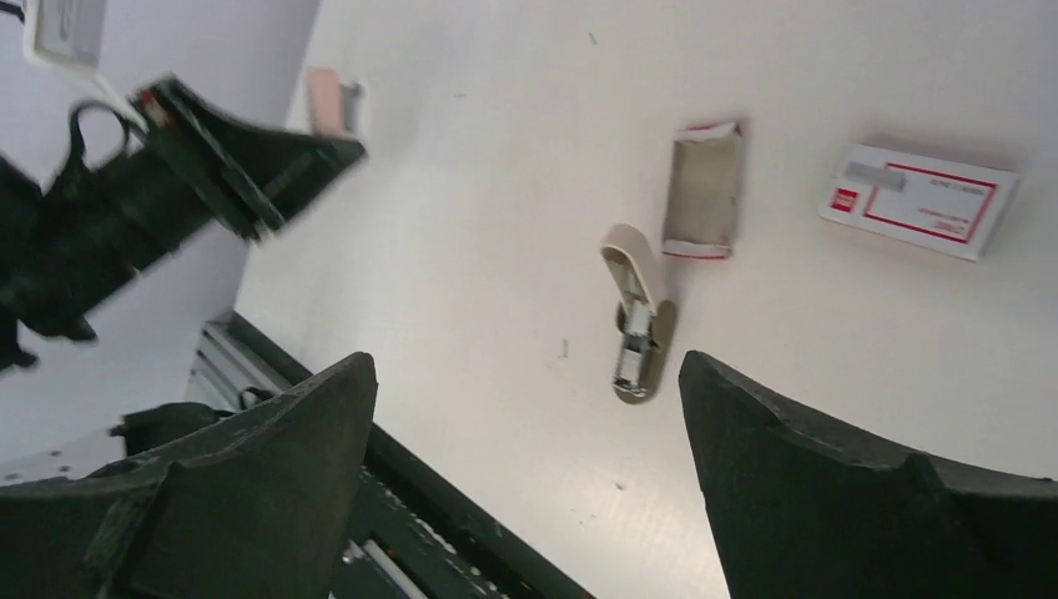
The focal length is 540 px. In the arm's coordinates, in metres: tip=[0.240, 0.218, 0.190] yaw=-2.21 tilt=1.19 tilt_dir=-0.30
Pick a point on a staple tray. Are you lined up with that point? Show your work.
Staple tray: at (703, 194)
Going straight down, the gripper lands at: (747, 377)
Error right in the image: about -0.016 m
Error up in the image: about 0.107 m
Image right, in the arm's axes = (cos(yaw), sin(yaw)) = (cos(-2.21), sin(-2.21)) = (-0.597, -0.803)
Image up, in the arm's axes = (-sin(yaw), cos(yaw)) = (0.803, -0.597)
Move = error right * image right + error up * image up = -0.016 * (-0.597, -0.803) + 0.107 * (0.803, -0.597) = (0.095, -0.051) m
Target = tip + move = (0.240, 0.218) + (0.095, -0.051) = (0.335, 0.167) m
Distance to move = sqrt(0.095^2 + (-0.051)^2) = 0.108 m
Lined up (within 0.02 m)? 0.108 >= 0.02, so no
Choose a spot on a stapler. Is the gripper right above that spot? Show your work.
Stapler: at (634, 318)
Going straight down, the gripper lands at: (747, 377)
Error right in the image: about -0.056 m
Error up in the image: about 0.035 m
Image right, in the arm's axes = (cos(yaw), sin(yaw)) = (cos(-2.21), sin(-2.21)) = (-0.597, -0.803)
Image up, in the arm's axes = (-sin(yaw), cos(yaw)) = (0.803, -0.597)
Move = error right * image right + error up * image up = -0.056 * (-0.597, -0.803) + 0.035 * (0.803, -0.597) = (0.062, 0.024) m
Target = tip + move = (0.240, 0.218) + (0.062, 0.024) = (0.302, 0.242) m
Distance to move = sqrt(0.062^2 + 0.024^2) = 0.066 m
Lined up (within 0.02 m)? 0.066 >= 0.02, so no
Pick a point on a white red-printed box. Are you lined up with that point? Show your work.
White red-printed box: at (921, 200)
Going straight down, the gripper lands at: (747, 377)
Error right in the image: about 0.087 m
Error up in the image: about 0.076 m
Image right, in the arm's axes = (cos(yaw), sin(yaw)) = (cos(-2.21), sin(-2.21)) = (-0.597, -0.803)
Image up, in the arm's axes = (-sin(yaw), cos(yaw)) = (0.803, -0.597)
Move = error right * image right + error up * image up = 0.087 * (-0.597, -0.803) + 0.076 * (0.803, -0.597) = (0.009, -0.115) m
Target = tip + move = (0.240, 0.218) + (0.009, -0.115) = (0.249, 0.103) m
Distance to move = sqrt(0.009^2 + (-0.115)^2) = 0.115 m
Lined up (within 0.02 m)? 0.115 >= 0.02, so no
